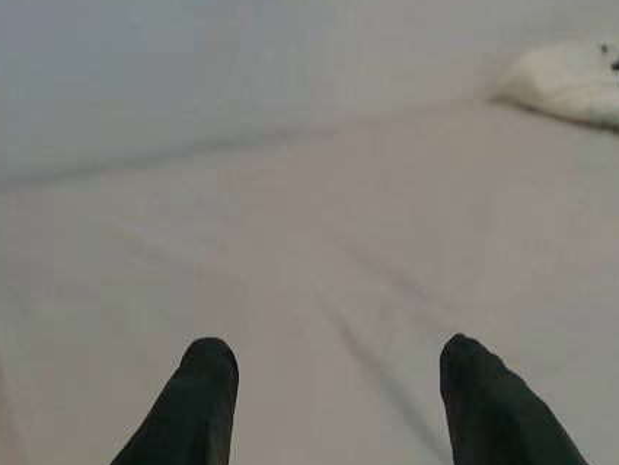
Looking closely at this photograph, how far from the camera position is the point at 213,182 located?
78.1 centimetres

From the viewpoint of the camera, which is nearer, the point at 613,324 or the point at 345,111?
the point at 613,324

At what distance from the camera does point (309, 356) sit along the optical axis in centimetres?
47.6

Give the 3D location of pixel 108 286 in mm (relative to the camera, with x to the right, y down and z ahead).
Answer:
(-194, 52, 563)

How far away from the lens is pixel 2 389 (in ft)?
1.46

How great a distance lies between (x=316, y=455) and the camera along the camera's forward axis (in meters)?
0.39

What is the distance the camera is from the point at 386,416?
41.9cm

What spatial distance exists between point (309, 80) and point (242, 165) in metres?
0.18

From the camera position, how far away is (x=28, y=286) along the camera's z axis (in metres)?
0.56

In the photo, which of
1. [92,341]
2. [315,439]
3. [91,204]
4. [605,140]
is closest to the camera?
[315,439]

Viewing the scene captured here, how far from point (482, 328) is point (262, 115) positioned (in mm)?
511

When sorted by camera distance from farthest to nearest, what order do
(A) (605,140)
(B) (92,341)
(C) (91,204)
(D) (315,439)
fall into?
(A) (605,140), (C) (91,204), (B) (92,341), (D) (315,439)

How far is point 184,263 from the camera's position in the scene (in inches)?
23.61

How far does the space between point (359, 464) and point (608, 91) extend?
0.80 m

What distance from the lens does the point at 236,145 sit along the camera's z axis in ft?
2.91

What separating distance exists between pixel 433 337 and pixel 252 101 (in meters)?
0.51

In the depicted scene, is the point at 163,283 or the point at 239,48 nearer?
the point at 163,283

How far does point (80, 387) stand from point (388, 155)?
0.54 metres

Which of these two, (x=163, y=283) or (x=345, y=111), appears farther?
(x=345, y=111)

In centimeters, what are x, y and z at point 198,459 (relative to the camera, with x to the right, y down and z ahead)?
(-1.3, 2.7, 6.9)

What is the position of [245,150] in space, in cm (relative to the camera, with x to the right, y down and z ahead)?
(-9.3, -11.8, 86.2)

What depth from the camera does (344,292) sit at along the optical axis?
55.4 centimetres

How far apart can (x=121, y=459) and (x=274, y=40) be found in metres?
0.84
